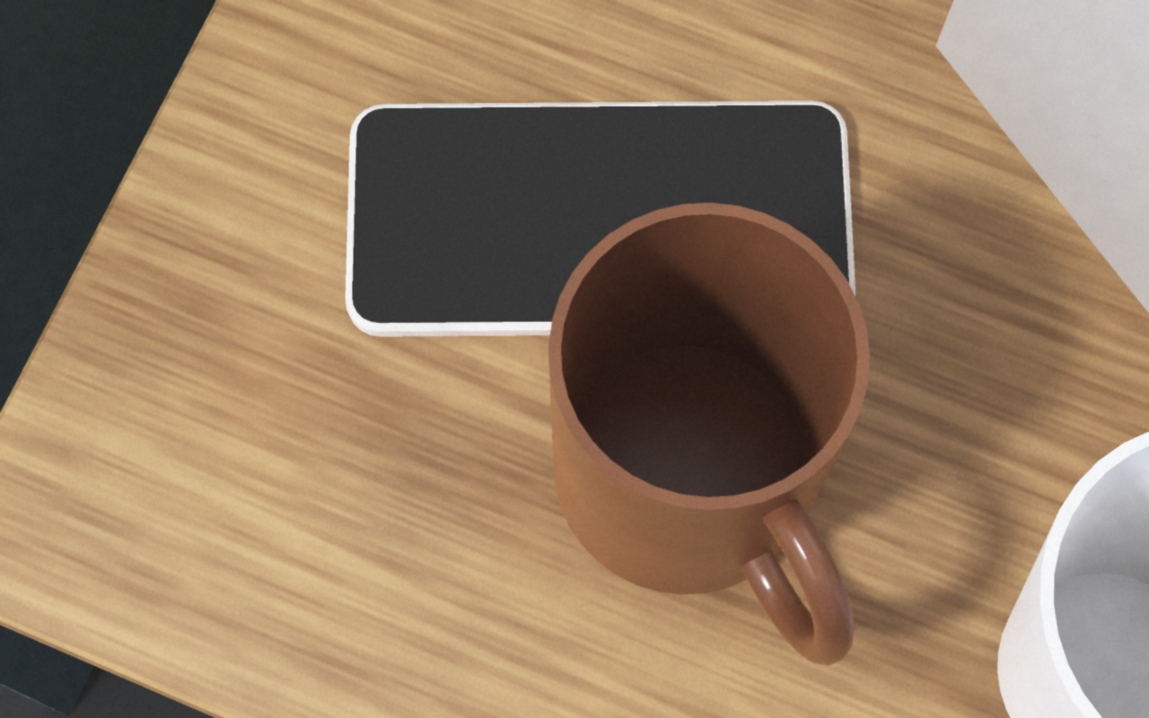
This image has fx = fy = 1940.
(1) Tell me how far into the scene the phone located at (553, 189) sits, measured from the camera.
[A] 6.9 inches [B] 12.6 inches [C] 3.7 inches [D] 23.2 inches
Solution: [D]
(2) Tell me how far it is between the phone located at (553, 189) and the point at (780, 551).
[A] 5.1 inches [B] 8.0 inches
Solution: [A]
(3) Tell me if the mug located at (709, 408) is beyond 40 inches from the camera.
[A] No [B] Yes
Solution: [A]
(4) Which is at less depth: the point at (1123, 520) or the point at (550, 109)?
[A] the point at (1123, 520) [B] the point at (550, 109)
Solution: [A]
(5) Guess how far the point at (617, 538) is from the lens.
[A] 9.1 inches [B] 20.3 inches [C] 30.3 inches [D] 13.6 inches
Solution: [B]
